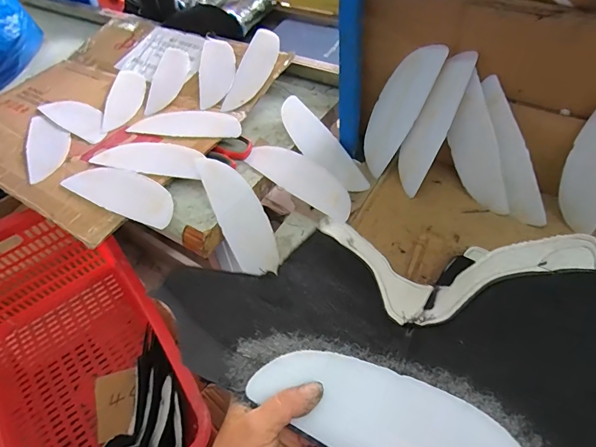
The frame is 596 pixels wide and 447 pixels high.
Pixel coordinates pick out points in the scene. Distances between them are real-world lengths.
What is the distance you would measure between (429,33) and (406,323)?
402mm

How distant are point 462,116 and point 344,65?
18.4 centimetres

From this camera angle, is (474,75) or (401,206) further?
(401,206)

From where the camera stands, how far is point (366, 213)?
0.589 meters

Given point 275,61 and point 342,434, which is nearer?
point 342,434

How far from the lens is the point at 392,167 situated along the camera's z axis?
0.637 m

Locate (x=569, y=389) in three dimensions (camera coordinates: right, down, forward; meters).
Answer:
(0.173, 0.106, 0.247)

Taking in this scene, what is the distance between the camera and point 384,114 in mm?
606

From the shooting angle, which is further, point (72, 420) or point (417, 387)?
point (72, 420)

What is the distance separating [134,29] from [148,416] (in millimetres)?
840

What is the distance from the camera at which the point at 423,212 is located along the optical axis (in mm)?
582

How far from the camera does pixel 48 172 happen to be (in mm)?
627

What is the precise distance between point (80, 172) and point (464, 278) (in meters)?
0.578

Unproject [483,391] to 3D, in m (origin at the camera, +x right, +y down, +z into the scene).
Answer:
(0.130, 0.119, 0.273)

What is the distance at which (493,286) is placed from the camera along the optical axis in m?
0.319

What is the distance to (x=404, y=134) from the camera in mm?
598

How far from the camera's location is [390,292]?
14.80 inches

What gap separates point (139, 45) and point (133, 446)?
80.3cm

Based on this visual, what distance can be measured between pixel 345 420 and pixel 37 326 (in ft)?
2.772

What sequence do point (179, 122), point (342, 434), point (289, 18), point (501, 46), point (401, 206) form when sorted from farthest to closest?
point (289, 18) > point (179, 122) > point (401, 206) > point (501, 46) > point (342, 434)

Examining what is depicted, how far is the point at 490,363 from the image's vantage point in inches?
11.14

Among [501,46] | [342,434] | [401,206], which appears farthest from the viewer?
[401,206]

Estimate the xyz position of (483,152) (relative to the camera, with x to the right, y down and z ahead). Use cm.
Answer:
(26.4, -10.1, 55.2)
